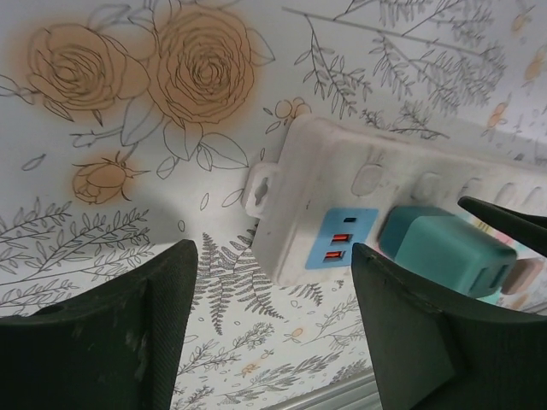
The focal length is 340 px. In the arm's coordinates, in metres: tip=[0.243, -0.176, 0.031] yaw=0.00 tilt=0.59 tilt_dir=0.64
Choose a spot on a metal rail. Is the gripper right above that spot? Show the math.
Metal rail: at (342, 395)
Where the gripper would land: (271, 246)
Offset right in the image: about 0.098 m
Offset up in the image: about -0.250 m
Image right, in the arm's axes = (cos(yaw), sin(yaw)) = (cos(0.00), sin(0.00)) = (1.000, 0.000)
Image up, in the arm's axes = (-sin(yaw), cos(yaw)) = (0.000, 1.000)
Move = offset right * image right + offset up * image up = 0.098 * (1.000, 0.000) + (-0.250) * (0.000, 1.000) = (0.098, -0.250) m
New position = tip + move = (0.243, -0.176) + (0.098, -0.250) = (0.341, -0.426) m
Distance to move = sqrt(0.098^2 + (-0.250)^2) = 0.269 m
Lined up (within 0.02 m)? 0.269 >= 0.02, so no
